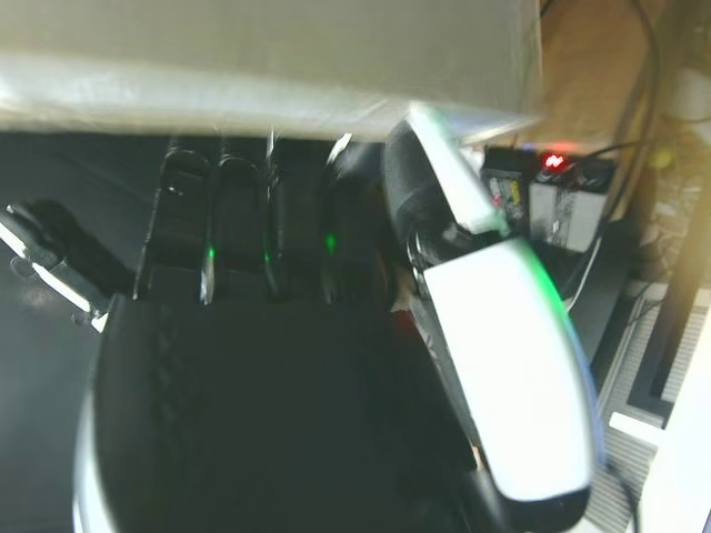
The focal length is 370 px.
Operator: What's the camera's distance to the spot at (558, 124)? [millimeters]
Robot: The z-distance from the camera to the spot at (558, 124) is 491 millimeters.
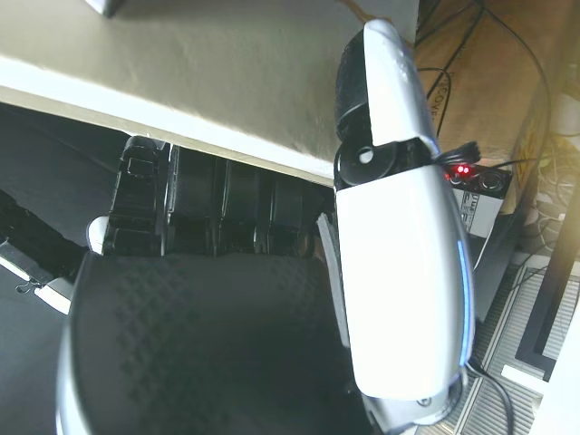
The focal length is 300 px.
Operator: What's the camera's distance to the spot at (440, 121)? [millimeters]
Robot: The z-distance from the camera to the spot at (440, 121) is 533 millimeters.
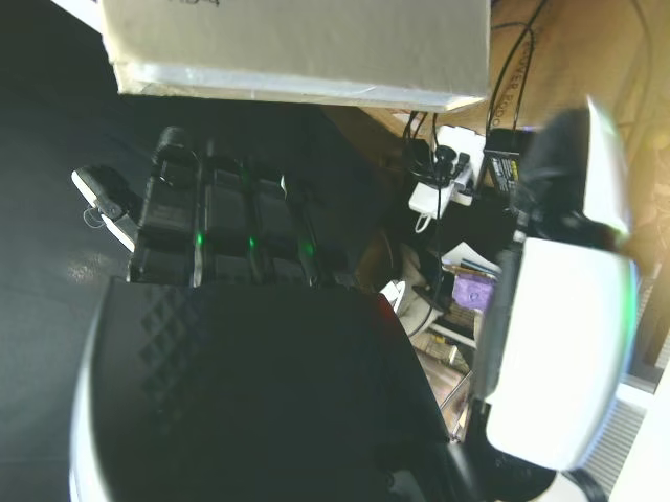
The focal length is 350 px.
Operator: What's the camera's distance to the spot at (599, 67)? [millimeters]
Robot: The z-distance from the camera to the spot at (599, 67) is 472 millimeters.
